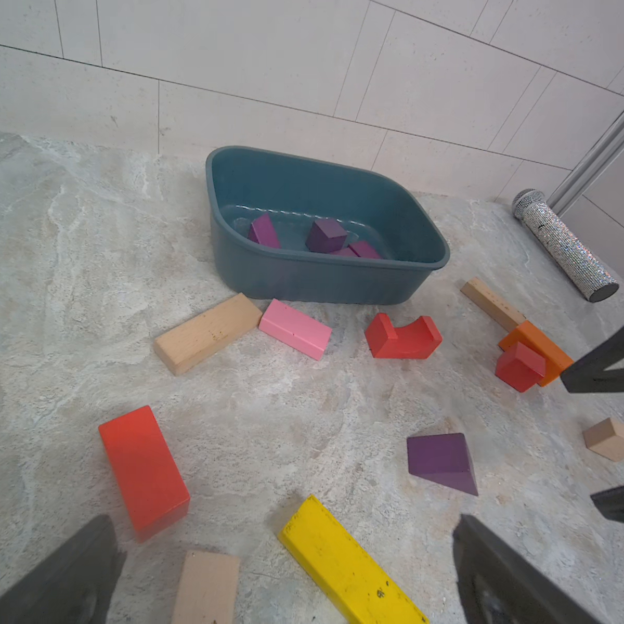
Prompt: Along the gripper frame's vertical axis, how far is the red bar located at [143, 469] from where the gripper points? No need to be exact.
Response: The up/down move of the end effector in its own frame that lines it up with the red bar located at [143, 469] is 7cm down.

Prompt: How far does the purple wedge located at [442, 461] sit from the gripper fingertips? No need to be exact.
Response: The fingertips are 21cm from the purple wedge located at [442, 461].

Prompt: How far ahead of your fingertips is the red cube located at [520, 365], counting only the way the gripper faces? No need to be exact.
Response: 23cm or so.

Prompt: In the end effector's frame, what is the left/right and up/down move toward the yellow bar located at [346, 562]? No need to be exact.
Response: The alignment correction needed for the yellow bar located at [346, 562] in the gripper frame is 3cm right and 12cm down.

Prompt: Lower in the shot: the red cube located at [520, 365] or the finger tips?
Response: The finger tips are lower in the shot.

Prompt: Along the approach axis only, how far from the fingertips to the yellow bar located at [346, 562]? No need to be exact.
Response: 6cm forward.

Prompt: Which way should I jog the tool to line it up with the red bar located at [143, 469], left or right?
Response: Left, I think.

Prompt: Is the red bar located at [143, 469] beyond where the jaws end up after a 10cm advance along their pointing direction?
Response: no

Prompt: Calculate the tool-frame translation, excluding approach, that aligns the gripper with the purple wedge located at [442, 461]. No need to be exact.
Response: In the tool frame, pointing the fingers straight at the purple wedge located at [442, 461] calls for a shift of 12cm right and 13cm down.

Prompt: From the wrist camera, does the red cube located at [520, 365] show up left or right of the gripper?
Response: For the red cube located at [520, 365], it's right.

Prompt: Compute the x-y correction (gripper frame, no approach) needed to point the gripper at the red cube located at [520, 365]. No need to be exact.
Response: The alignment correction needed for the red cube located at [520, 365] in the gripper frame is 23cm right and 11cm down.

